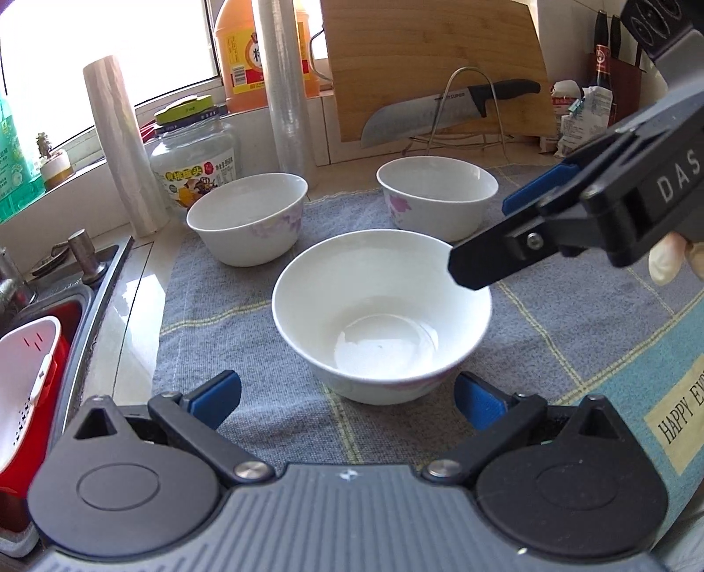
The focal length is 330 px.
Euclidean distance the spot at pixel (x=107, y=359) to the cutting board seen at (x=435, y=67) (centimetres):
49.6
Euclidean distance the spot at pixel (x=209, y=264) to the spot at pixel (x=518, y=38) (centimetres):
54.6
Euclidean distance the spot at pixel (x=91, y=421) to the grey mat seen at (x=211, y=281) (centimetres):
21.2
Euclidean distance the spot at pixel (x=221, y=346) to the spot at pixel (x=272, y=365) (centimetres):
4.3
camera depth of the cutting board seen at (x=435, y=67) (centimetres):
35.0
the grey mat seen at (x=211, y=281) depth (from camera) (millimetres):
269
